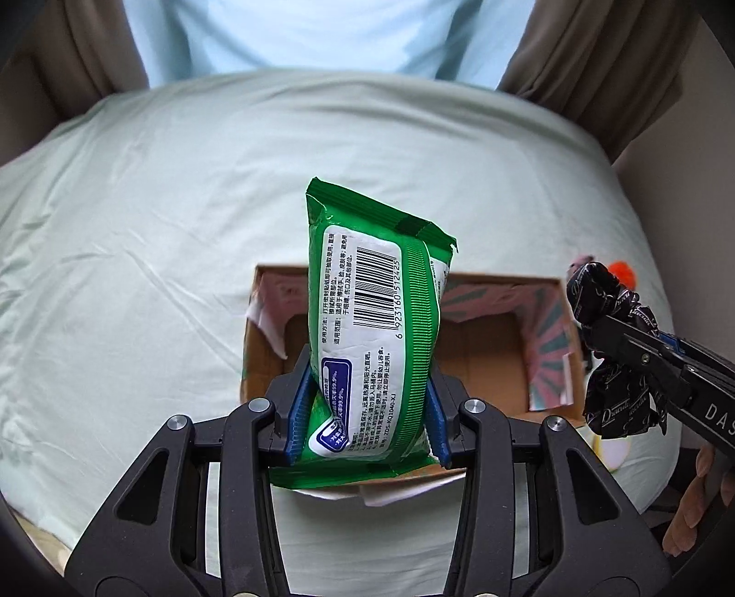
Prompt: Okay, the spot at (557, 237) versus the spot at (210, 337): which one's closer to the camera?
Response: Looks like the spot at (210, 337).

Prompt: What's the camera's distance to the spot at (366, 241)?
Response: Looks like 0.087 meters.

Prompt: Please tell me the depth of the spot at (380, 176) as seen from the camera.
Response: Close to 0.368 meters.

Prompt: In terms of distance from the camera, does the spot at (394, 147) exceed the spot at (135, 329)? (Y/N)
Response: Y.

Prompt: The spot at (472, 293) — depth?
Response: It's roughly 0.254 meters from the lens.

